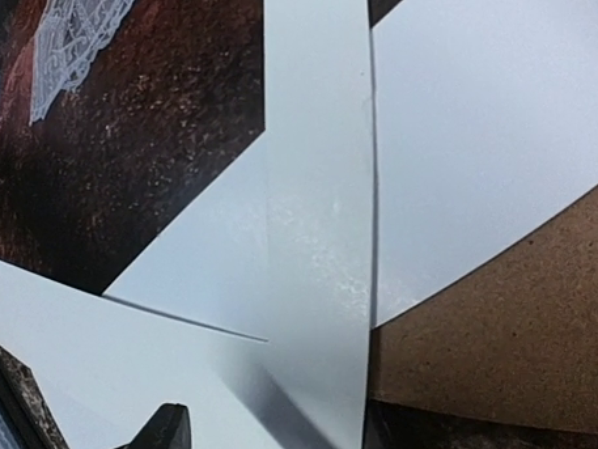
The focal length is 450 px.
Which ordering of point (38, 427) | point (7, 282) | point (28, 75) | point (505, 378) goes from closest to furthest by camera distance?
point (505, 378)
point (28, 75)
point (7, 282)
point (38, 427)

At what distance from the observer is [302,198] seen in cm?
9.3

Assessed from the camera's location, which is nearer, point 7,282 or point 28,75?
point 28,75

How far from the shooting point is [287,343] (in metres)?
0.100

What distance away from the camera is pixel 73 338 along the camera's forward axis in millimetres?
152

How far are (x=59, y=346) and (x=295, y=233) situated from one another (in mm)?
126

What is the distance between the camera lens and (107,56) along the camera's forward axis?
12.3cm

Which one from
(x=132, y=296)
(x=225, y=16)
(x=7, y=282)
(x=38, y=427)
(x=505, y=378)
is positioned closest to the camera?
(x=505, y=378)

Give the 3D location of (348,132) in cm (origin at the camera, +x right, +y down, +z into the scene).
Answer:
(1.0, -1.8, 8.6)

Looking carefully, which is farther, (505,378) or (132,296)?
(132,296)

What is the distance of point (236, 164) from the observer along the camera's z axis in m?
0.102

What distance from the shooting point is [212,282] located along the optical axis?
0.109m

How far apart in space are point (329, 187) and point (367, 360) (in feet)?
0.120

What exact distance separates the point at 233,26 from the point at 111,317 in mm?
97

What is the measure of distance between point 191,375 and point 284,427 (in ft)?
0.103

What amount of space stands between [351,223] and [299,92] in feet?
0.096

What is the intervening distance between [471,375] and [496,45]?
0.061 m

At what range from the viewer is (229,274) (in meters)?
0.106

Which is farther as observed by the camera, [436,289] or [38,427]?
[38,427]

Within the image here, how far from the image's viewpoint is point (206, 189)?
0.352 feet

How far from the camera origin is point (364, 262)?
0.088 metres

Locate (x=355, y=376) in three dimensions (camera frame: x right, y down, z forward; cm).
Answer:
(1.2, 3.2, 9.1)

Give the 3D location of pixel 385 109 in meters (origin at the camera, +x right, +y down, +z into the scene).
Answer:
(0.016, -0.022, 0.082)
